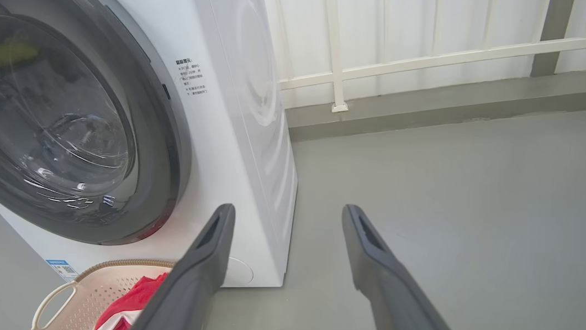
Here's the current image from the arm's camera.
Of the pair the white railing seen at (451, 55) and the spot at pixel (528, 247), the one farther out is the white railing seen at (451, 55).
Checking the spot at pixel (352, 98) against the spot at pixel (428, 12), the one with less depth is the spot at pixel (428, 12).
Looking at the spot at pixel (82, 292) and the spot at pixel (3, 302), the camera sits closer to the spot at pixel (82, 292).
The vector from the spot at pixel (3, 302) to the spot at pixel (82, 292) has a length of 0.40 meters.
